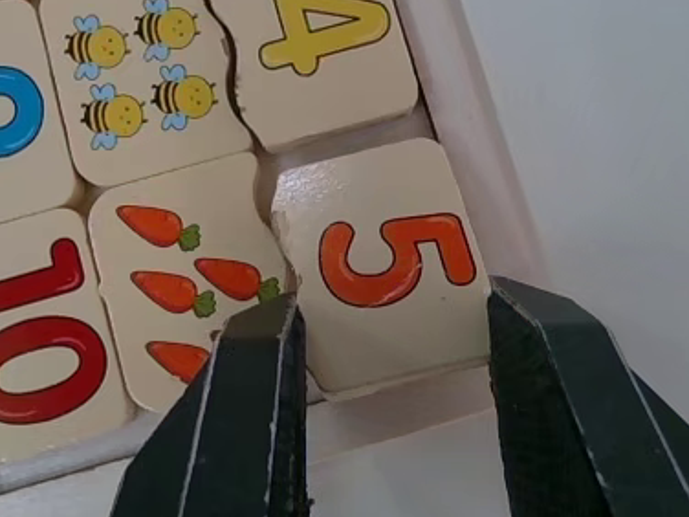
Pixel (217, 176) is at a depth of 11.0cm.
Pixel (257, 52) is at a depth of 11.2cm.
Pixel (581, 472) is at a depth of 6.6cm.
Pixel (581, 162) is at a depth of 11.4cm.
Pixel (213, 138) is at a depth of 11.1cm.
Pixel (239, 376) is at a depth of 7.6cm.
